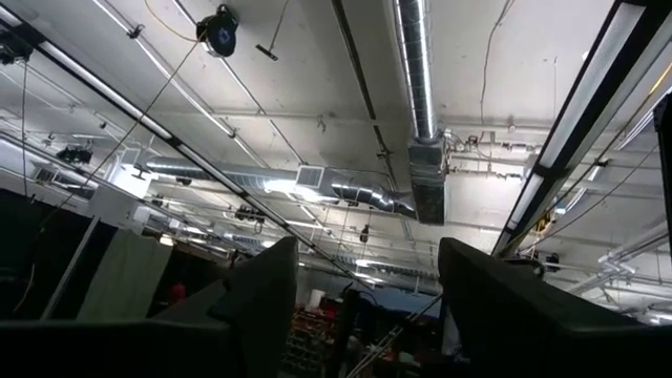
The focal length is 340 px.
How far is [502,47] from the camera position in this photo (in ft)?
7.21

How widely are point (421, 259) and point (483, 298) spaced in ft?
19.71

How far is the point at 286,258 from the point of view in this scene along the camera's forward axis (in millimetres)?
89

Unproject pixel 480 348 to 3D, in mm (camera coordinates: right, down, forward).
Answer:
(34, 38, 82)

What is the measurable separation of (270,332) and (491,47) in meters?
2.56

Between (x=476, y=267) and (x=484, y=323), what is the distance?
0.043ft

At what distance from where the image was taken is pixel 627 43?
118.6cm

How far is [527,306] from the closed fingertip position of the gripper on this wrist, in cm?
5.2

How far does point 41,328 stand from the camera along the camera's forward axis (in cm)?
3.5

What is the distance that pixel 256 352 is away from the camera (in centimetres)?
7.0

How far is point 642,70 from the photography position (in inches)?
50.39

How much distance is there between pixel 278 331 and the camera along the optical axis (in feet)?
0.27

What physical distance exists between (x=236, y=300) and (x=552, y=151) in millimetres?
2241

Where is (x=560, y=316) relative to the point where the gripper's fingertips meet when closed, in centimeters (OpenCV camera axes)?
(2.9, 0.3, -5.0)

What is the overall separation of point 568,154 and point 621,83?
57.4cm

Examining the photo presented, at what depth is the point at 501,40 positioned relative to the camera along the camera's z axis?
2150 mm

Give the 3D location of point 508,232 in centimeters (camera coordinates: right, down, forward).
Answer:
(165.6, 39.4, 330.4)

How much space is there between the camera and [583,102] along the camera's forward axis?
151.6 cm

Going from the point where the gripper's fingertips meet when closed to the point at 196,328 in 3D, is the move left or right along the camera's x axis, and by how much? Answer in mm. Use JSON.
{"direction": "left", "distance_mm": 30}

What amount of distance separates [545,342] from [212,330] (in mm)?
57

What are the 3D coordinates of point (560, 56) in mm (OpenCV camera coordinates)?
(1411, -869, 2148)
